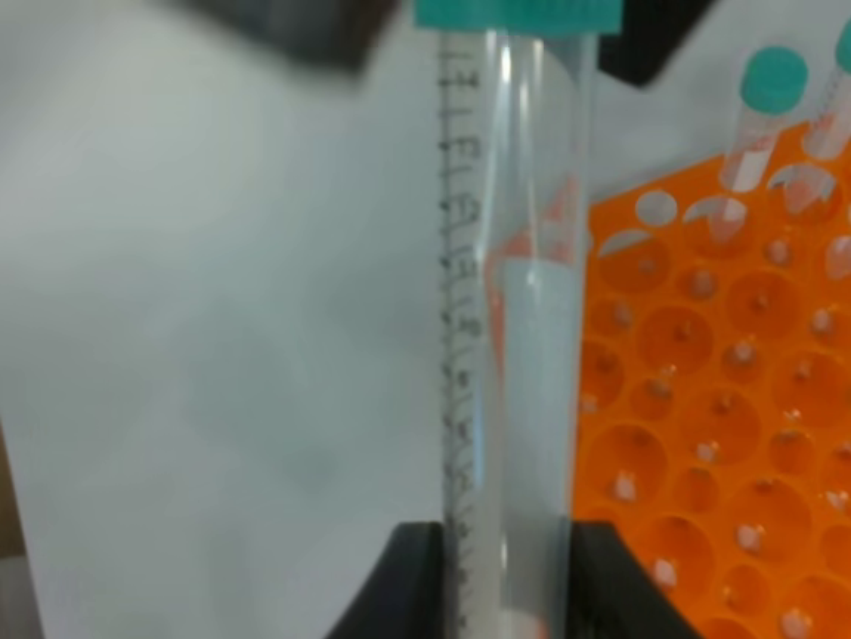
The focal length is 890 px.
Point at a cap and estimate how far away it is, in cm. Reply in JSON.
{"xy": [776, 73], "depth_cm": 27.8}
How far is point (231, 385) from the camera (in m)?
0.369
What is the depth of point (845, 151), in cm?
32.8
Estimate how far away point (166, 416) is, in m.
0.365
